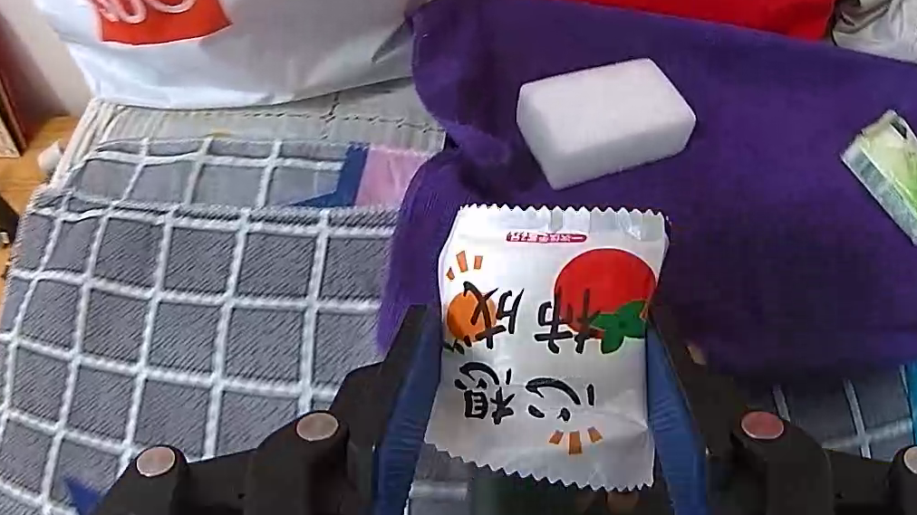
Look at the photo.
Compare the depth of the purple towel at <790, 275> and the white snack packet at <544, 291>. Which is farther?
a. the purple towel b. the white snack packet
a
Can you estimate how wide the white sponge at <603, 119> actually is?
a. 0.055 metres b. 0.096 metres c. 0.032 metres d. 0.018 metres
a
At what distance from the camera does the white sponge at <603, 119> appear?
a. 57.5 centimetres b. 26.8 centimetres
b
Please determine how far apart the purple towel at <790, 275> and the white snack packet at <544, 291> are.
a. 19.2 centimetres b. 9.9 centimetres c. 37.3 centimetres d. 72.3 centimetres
a
